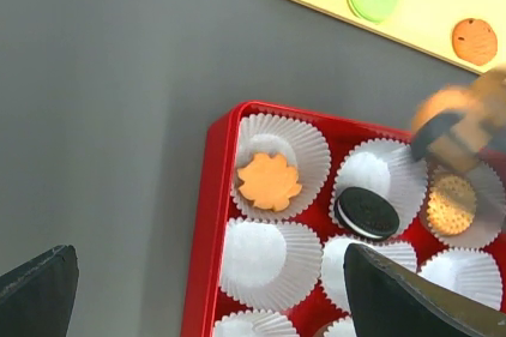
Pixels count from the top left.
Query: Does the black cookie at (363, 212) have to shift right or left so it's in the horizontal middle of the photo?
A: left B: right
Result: A: left
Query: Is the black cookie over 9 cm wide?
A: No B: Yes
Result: A: No
